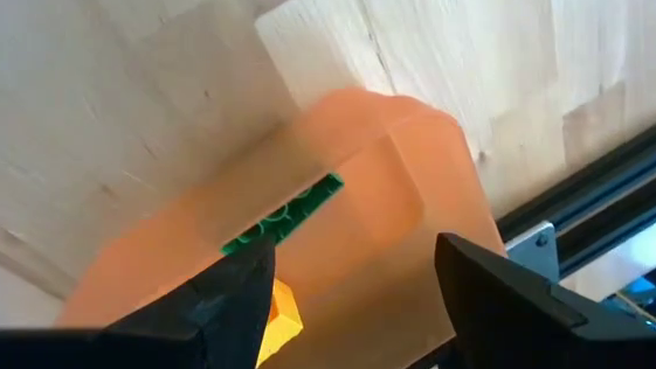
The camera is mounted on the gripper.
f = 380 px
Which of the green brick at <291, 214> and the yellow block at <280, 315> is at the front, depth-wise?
the green brick
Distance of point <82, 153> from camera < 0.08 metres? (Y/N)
N
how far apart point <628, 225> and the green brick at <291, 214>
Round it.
0.27 metres
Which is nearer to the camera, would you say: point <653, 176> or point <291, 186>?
point <291, 186>
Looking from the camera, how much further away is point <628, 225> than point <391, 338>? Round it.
0.06 metres
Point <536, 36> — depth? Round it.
0.20 metres
